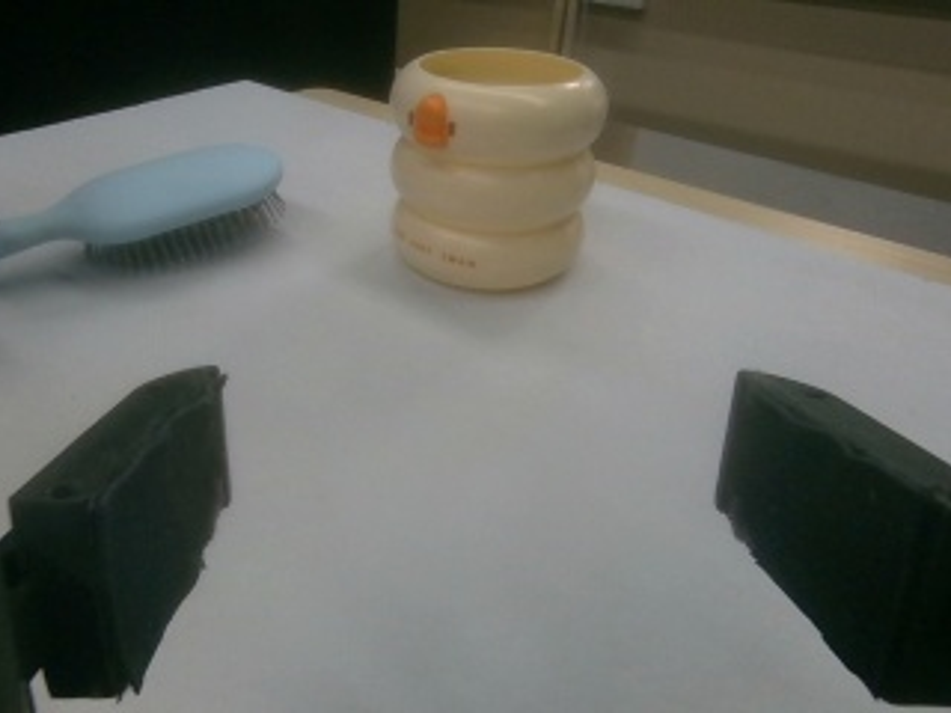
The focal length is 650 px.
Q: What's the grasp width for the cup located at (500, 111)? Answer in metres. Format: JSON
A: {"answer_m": 0.097}
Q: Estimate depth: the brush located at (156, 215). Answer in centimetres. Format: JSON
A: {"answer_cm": 32.1}
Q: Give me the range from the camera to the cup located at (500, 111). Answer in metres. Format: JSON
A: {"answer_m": 0.273}
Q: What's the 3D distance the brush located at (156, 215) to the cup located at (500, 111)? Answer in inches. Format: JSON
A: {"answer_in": 6.9}
